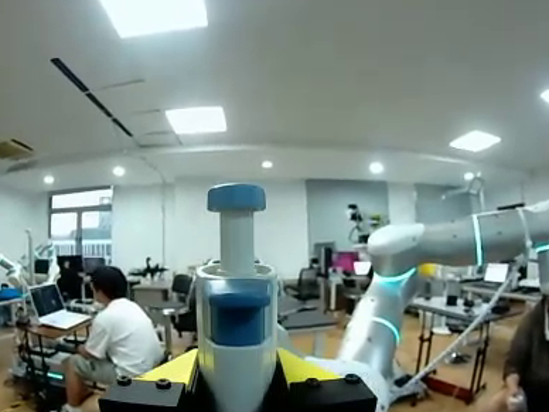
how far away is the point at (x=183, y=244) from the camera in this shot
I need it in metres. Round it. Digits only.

5.0

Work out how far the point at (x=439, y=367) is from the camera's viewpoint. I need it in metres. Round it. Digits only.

2.5

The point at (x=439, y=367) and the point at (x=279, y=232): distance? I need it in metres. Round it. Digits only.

3.6

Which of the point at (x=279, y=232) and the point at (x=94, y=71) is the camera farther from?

point at (x=279, y=232)

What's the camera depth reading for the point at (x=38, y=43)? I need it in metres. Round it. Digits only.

1.3

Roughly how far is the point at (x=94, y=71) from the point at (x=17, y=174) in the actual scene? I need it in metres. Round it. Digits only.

3.1

